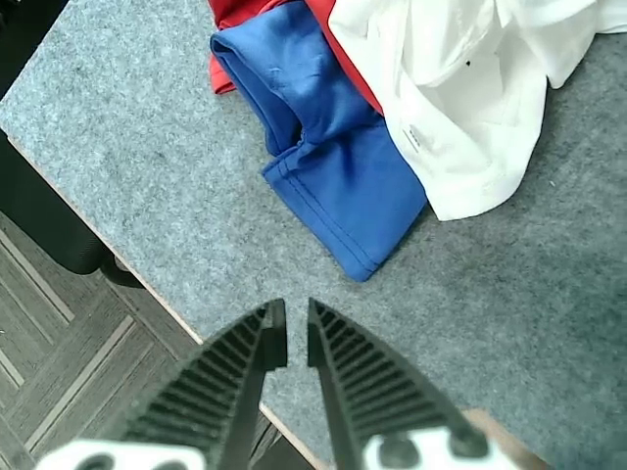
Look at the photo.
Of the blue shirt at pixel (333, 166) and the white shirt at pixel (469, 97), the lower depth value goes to the white shirt.
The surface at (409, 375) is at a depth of 95 millimeters.
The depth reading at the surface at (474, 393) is 252 millimeters.
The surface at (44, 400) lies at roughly 1162 millimeters from the camera.
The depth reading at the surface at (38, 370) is 1173 millimeters.
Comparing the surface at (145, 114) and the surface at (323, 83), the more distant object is the surface at (145, 114).
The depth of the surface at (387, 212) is 261 millimeters.
